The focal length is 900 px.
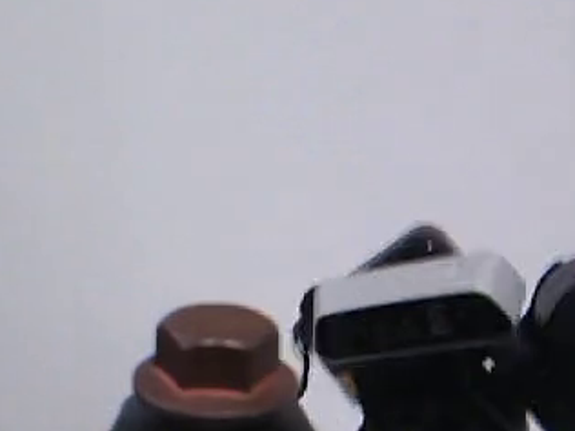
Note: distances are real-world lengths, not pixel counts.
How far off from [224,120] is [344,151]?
0.435 feet

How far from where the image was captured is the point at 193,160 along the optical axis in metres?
0.877

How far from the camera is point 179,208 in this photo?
0.889 metres

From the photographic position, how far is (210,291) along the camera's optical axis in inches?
34.42

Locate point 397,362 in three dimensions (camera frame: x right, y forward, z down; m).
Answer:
(0.040, 0.339, 0.054)

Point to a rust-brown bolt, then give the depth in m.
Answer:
[217,360], 0.105 m

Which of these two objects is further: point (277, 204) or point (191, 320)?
point (277, 204)

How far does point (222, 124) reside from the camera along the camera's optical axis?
33.74 inches

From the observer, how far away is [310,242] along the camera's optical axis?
0.812m

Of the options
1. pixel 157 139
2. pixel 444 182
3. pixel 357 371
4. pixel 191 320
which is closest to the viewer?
pixel 191 320

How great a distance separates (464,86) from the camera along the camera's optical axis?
2.408ft

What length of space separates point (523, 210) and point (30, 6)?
1.948 feet

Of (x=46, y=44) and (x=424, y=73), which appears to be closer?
(x=424, y=73)

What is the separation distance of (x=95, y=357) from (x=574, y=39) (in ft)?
1.893

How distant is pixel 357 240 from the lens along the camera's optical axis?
78.7 cm

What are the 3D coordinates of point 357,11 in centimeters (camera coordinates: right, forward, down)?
(5.9, 78.1, -17.5)

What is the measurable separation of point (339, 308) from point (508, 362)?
0.070 meters

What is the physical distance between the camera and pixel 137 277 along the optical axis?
3.035ft
